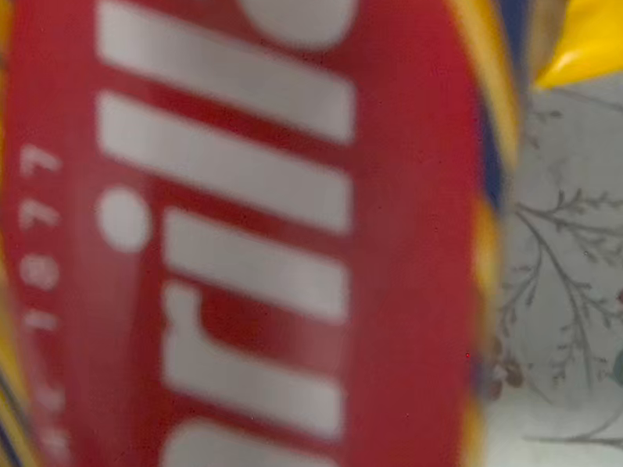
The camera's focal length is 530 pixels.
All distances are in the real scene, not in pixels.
Now find how far the spot at x=532, y=320 is from the spot at x=553, y=162.
Answer: 48 mm
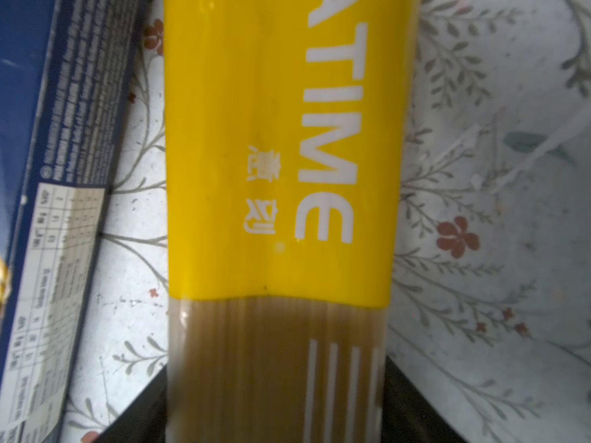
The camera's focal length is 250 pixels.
Now find how far the spot at x=119, y=44 is from the spot at x=156, y=380.
Answer: 105 mm
